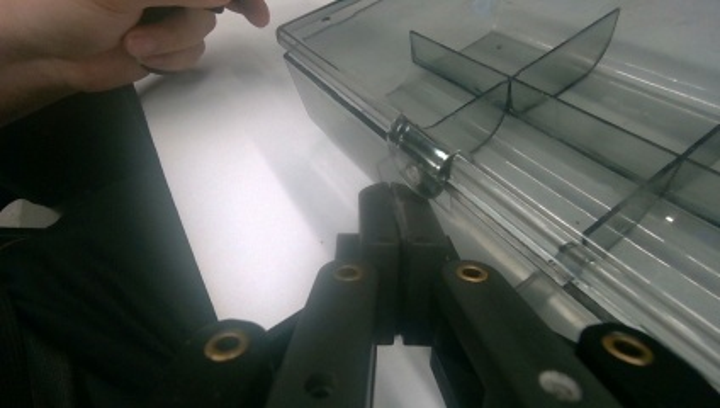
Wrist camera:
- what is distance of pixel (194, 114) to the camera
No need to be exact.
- 9 inches.
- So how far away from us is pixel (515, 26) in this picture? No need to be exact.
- 8 inches.
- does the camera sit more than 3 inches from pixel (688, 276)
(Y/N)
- Y.
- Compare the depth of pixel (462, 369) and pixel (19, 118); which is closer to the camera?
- Pixel (462, 369).
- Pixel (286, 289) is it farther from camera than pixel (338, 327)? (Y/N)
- Y.
